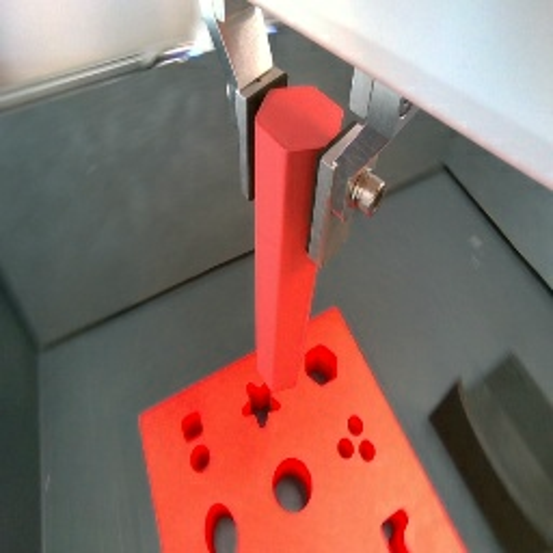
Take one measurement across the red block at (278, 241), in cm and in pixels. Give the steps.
True span: about 14.1 cm
Endpoints: (258, 367), (304, 88)
Span in the image = sqrt((304 - 258)^2 + (367 - 88)^2) = 283 px
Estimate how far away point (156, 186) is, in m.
0.435
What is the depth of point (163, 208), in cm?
44.0
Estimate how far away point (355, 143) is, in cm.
11.2
